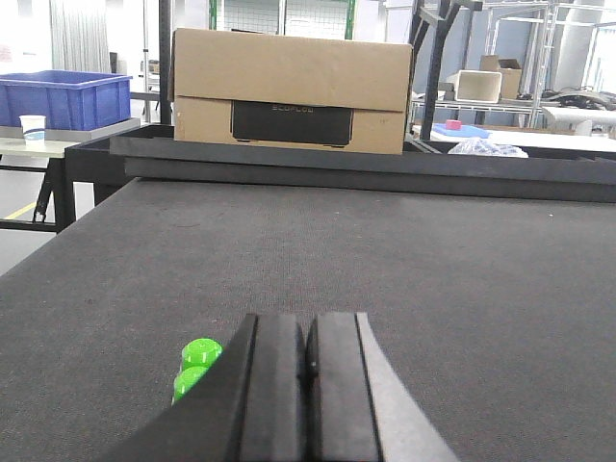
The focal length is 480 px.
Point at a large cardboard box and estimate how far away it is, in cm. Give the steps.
Location: (289, 91)
Endpoints: (172, 84), (406, 99)
Span in pixels = sqrt((406 - 172)^2 + (99 - 84)^2) = 234 px
Actual span: about 45.3 cm
Distance from the camera = focal length * actual span / span in pixels = 480 * 45.3 / 234 = 92.9 cm
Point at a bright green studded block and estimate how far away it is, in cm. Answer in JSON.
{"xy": [195, 361], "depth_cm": 31.8}
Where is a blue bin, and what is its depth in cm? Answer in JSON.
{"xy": [65, 100], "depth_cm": 139.7}
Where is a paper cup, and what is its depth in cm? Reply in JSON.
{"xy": [31, 126], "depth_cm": 133.7}
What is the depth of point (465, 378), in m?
0.386
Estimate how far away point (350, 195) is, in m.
0.901
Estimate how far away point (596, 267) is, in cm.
63.5
